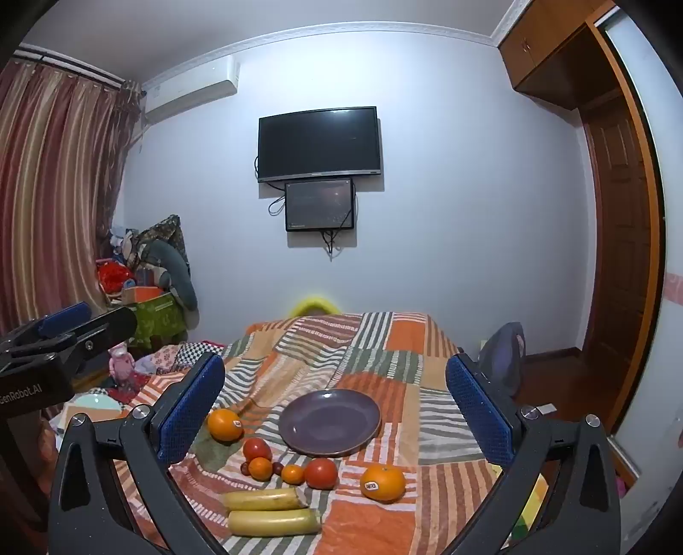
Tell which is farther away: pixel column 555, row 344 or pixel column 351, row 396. Pixel column 555, row 344, I'd say.
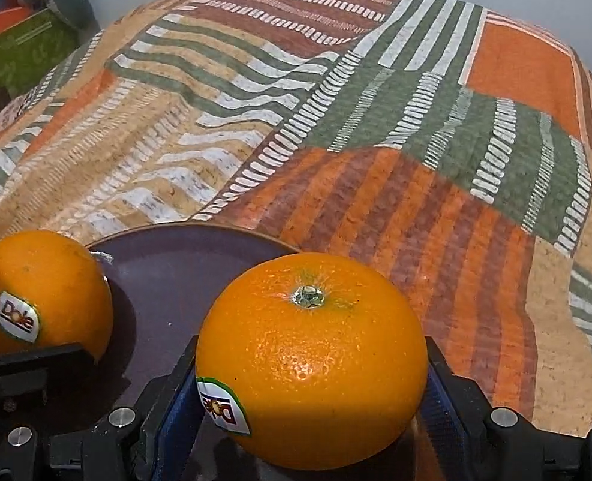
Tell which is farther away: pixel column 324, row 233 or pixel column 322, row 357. Pixel column 324, row 233, I'd say.
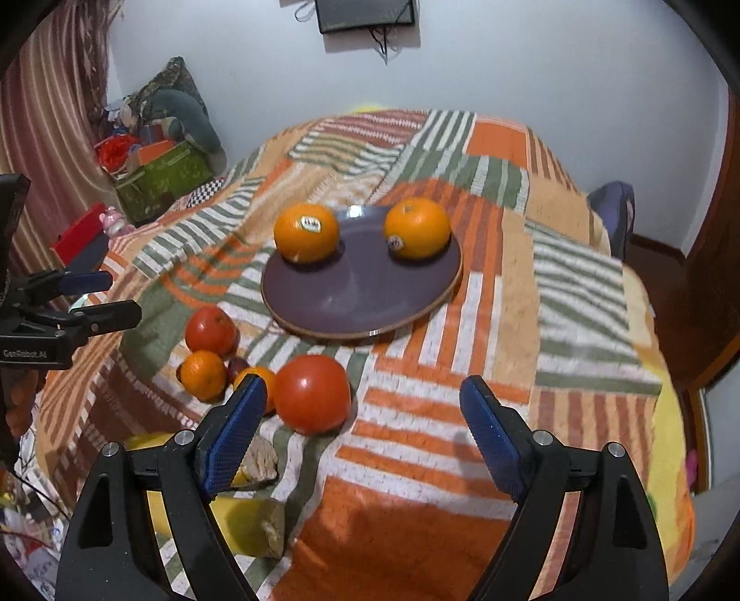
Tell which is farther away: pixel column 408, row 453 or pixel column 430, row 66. Pixel column 430, row 66, I'd say.
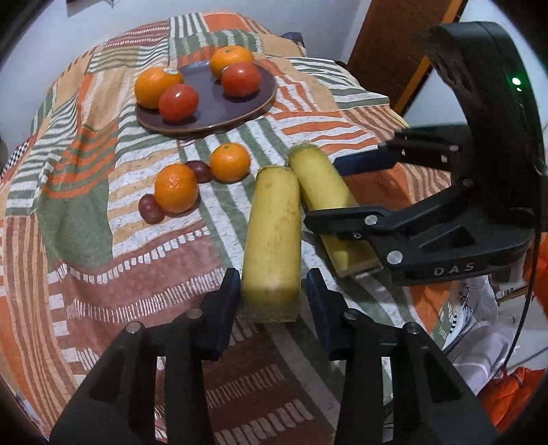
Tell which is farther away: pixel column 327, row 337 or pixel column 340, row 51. Pixel column 340, row 51, I'd say.
